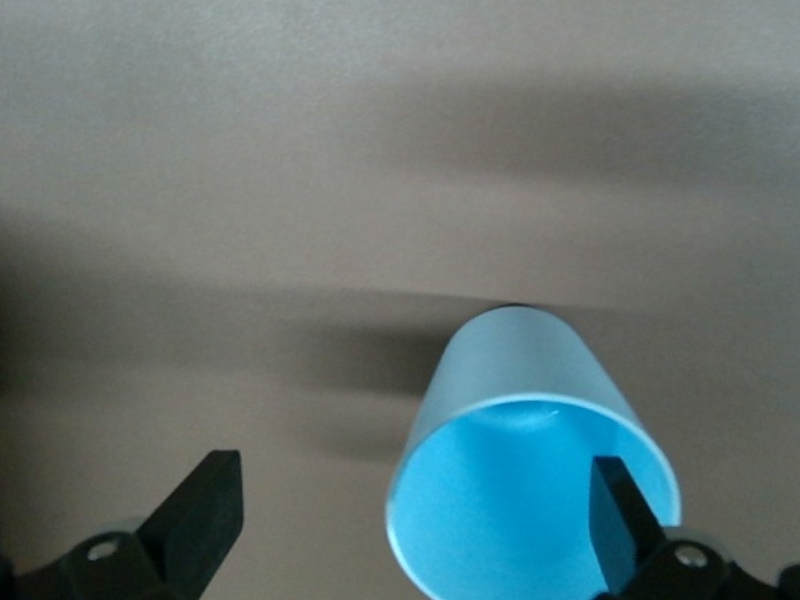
Sideways adjustment for the light-blue cup at (488,494), in cm?
Right 2.2 cm.
What is the remaining forward travel for the fingers to reach the light-blue cup at (488,494), in cm?
4.2 cm.
gripper cam: up or down to line up with the light-blue cup at (488,494)?
Down.
